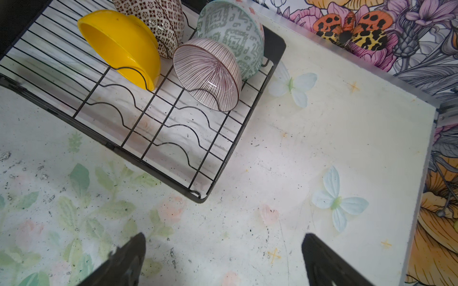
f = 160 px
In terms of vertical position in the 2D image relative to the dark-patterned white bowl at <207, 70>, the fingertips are further down.
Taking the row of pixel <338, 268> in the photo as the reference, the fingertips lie above it.
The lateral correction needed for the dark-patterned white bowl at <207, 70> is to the left.
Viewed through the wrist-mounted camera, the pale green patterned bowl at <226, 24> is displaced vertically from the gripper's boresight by 6 inches up.
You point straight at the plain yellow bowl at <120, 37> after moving 5 inches to the left and 5 inches up.
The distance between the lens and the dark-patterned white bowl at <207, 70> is 11 inches.
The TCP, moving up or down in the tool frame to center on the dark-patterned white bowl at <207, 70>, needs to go 3 inches up.
